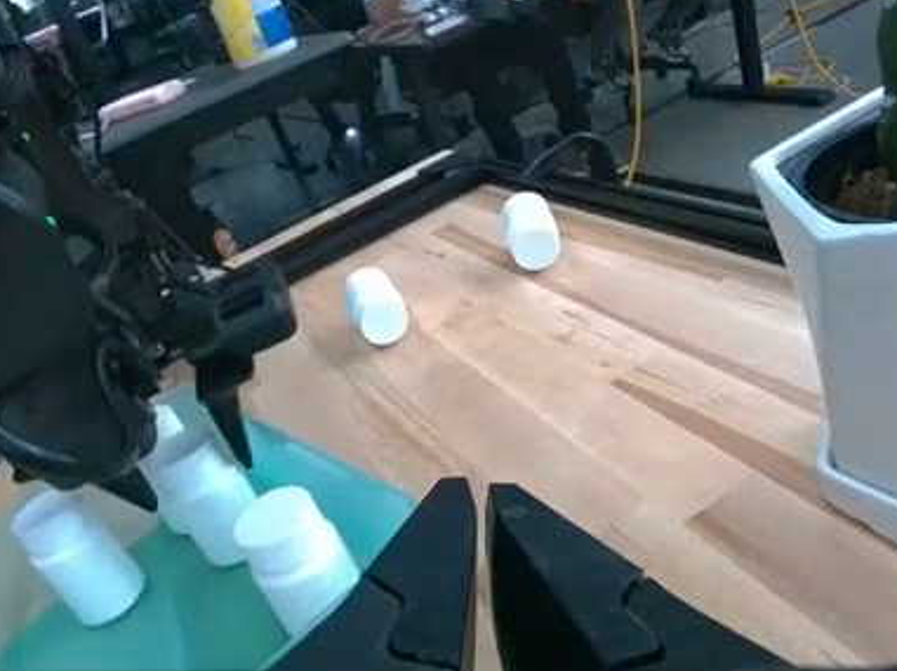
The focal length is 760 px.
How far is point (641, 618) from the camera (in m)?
0.07
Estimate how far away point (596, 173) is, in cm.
70.0
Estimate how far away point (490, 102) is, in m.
3.16
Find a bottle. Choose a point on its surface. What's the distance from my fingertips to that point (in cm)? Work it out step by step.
Where the fingertips would meet: at (491, 509), depth ≈ 10.9 cm
Bottle: at (304, 573), depth ≈ 30.5 cm
Forward = object depth - fingertip depth = 30.5 - 10.9 = 19.6 cm
Right of the fingertips ≈ -5.6 cm
Down from the fingertips ≈ 5.9 cm
Total distance = sqrt(forward^2 + right^2 + down^2) = sqrt(19.6^2 + (-5.6)^2 + 5.9^2) = 21.2 cm
